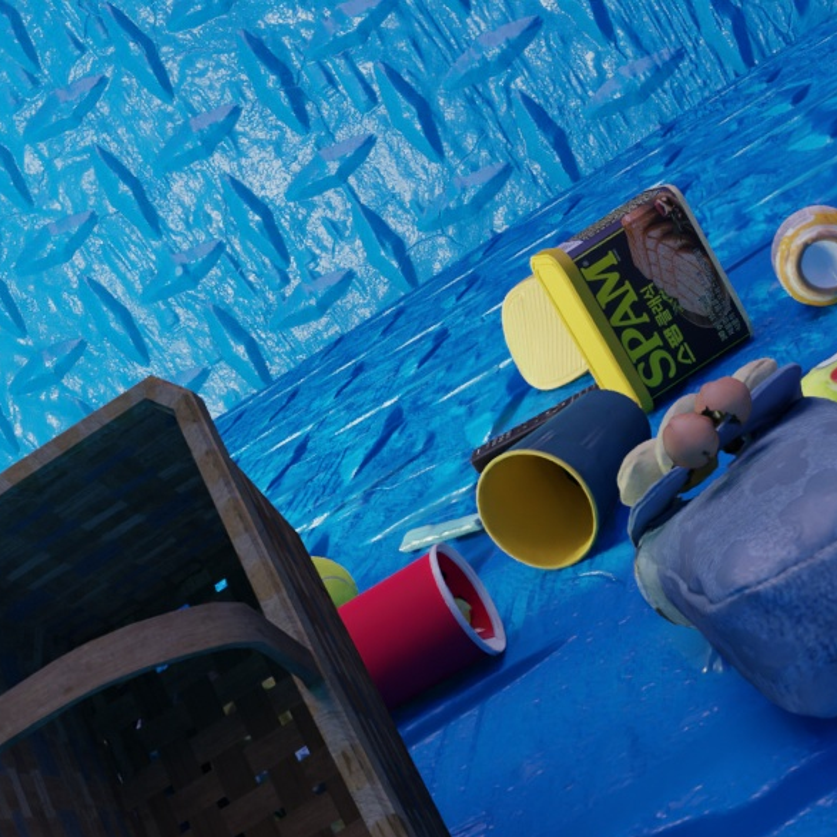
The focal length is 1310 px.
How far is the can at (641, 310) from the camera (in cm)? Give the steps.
Edges: (597, 222), (687, 380)
Actual span: about 13.2 cm
Apparent span = sqrt((687 - 597)^2 + (380 - 222)^2) = 182 px
Distance from the camera = focal length * actual span / apparent span = 1310 * 13.2 / 182 = 95.0 cm
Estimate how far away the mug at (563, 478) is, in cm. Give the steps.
Edges: (608, 389), (515, 560)
Actual span: about 12.0 cm
Apparent span = sqrt((608 - 515)^2 + (560 - 389)^2) = 195 px
Distance from the camera = focal length * actual span / apparent span = 1310 * 12.0 / 195 = 80.6 cm
